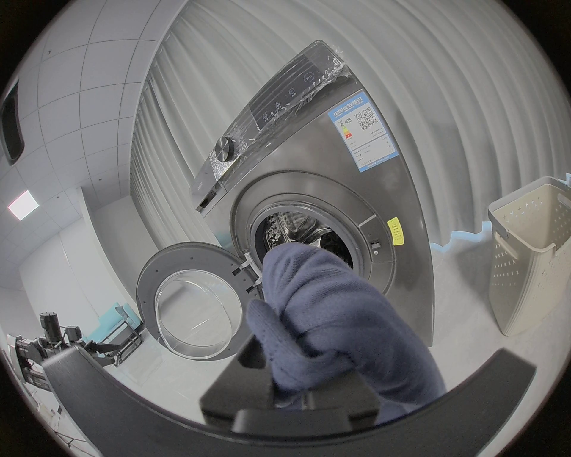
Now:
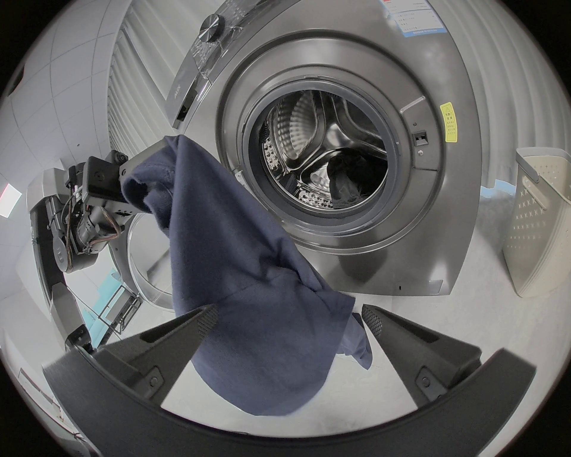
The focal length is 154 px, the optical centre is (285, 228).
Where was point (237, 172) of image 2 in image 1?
[246, 253]
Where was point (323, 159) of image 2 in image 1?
[316, 233]
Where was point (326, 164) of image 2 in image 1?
[319, 239]
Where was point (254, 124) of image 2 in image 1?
[258, 226]
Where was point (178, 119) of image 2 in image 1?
[201, 206]
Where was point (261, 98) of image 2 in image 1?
[263, 211]
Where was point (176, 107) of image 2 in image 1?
[199, 197]
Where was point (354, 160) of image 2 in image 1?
hidden
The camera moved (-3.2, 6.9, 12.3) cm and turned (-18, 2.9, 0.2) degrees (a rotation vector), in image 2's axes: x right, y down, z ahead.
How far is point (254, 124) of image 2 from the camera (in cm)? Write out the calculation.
Same point in image 1: (258, 226)
Lens distortion: too large to triangulate
Depth ≈ 26.1 cm
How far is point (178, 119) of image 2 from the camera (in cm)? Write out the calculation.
Same point in image 1: (201, 206)
Lens distortion: too large to triangulate
Depth ≈ 30.4 cm
